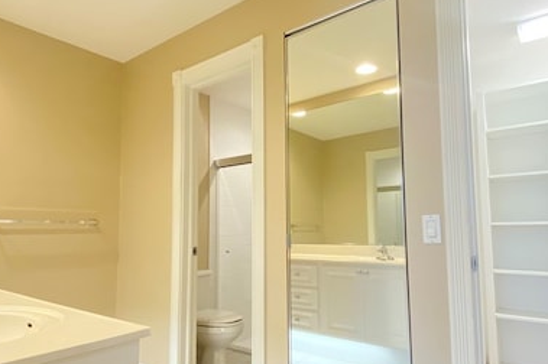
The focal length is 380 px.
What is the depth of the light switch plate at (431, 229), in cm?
149.0
